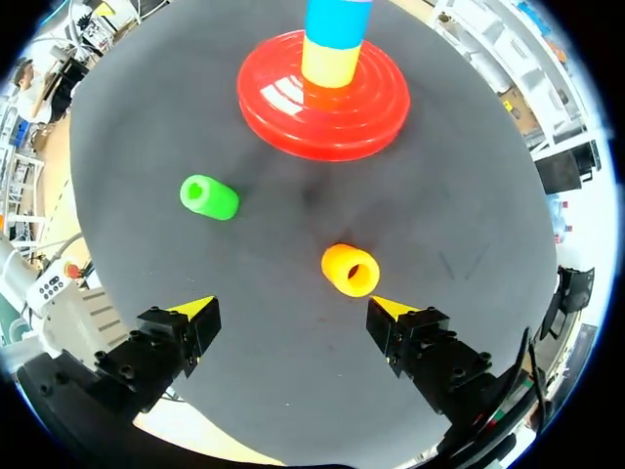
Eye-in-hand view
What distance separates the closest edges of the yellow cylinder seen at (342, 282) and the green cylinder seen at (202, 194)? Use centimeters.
7.4 centimeters.

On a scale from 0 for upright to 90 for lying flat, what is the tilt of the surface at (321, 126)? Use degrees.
86°.

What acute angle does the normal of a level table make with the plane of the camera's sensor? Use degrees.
87°.

